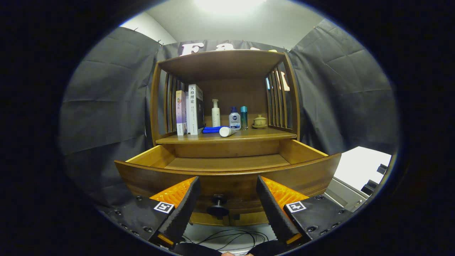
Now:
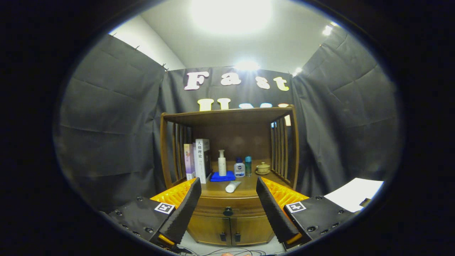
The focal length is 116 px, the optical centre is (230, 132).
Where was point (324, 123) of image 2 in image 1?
[320, 91]
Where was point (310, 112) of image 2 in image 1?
[306, 81]
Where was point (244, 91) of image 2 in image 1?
hidden
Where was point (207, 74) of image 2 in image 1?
[202, 44]
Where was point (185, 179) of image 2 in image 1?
[175, 133]
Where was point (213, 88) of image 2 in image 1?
hidden
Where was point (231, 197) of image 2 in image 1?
[227, 138]
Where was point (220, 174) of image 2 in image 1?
[214, 126]
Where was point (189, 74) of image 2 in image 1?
[184, 45]
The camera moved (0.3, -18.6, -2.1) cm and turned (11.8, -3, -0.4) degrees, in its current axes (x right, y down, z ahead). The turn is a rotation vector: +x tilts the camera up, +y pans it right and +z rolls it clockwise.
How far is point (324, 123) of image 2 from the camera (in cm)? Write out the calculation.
Match in image 1: (320, 91)
Lens distortion: too large to triangulate
Estimated depth ≈ 89.3 cm
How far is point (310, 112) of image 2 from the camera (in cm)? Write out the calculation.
Match in image 1: (306, 81)
Lens distortion: too large to triangulate
Estimated depth ≈ 108.6 cm
